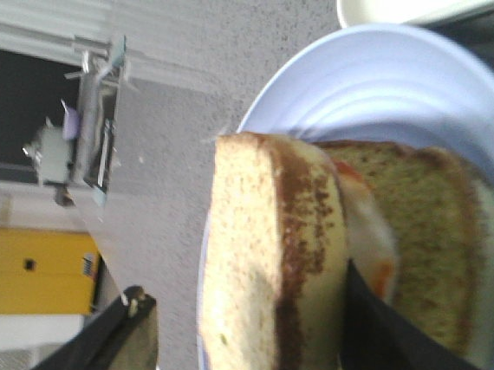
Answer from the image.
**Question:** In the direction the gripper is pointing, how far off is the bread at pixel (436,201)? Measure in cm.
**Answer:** Approx. 2.7 centimeters.

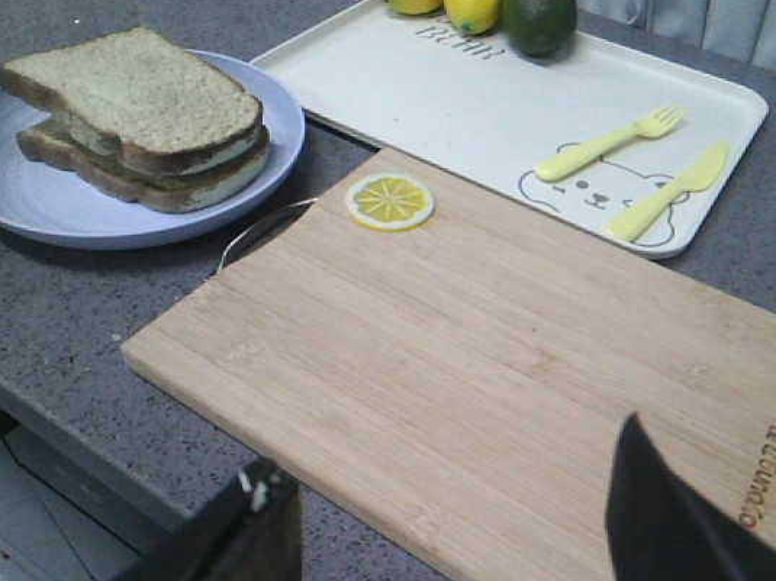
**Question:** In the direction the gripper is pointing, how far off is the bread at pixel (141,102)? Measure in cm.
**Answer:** Approx. 37.4 centimeters.

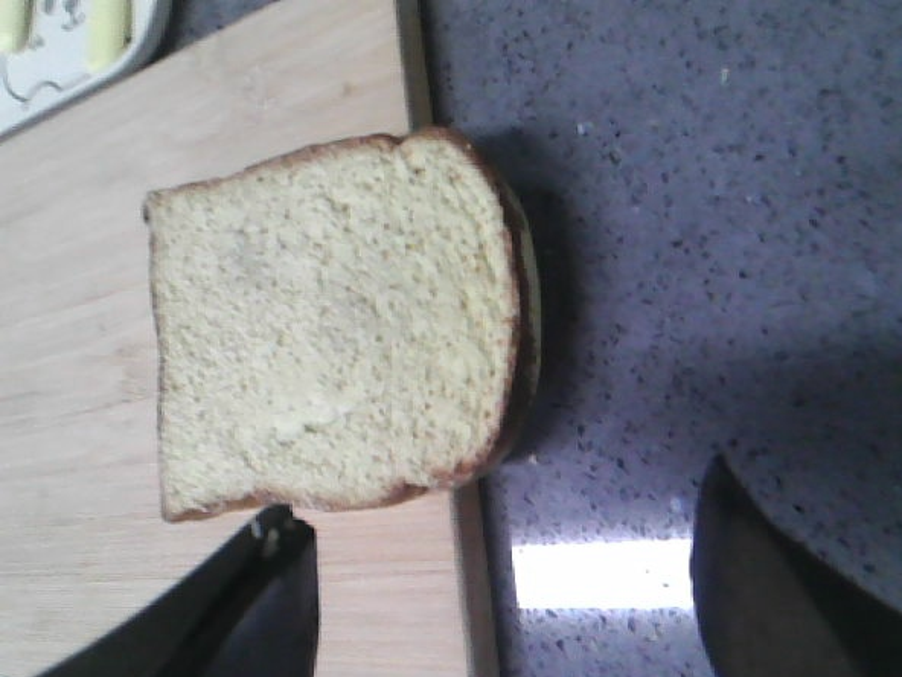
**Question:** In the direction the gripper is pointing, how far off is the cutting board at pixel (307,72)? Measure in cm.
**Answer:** Approx. 18.5 centimeters.

